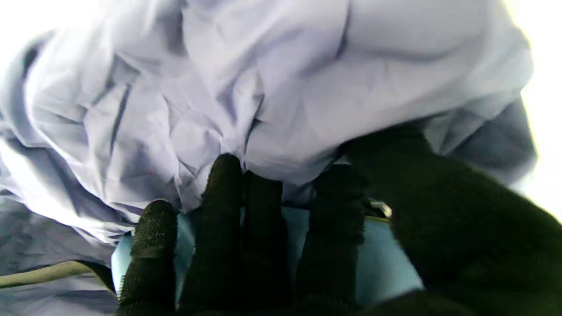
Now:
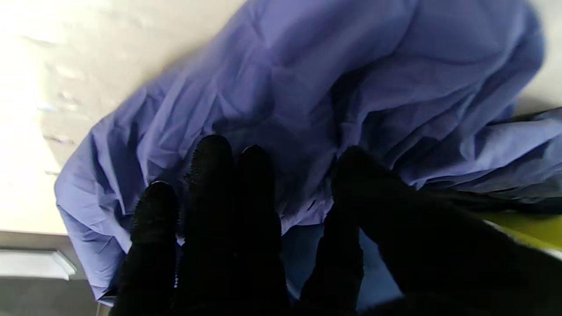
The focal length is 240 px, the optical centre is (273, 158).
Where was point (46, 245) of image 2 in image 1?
out of view
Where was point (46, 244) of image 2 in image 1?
out of view
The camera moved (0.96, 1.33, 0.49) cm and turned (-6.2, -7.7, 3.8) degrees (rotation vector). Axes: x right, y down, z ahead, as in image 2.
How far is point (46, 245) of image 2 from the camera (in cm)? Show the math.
Match in image 1: out of view, so can't triangulate
Depth by eye ≈ 37.2 cm
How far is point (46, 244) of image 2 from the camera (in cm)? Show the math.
Match in image 1: out of view, so can't triangulate
Depth by eye ≈ 37.1 cm
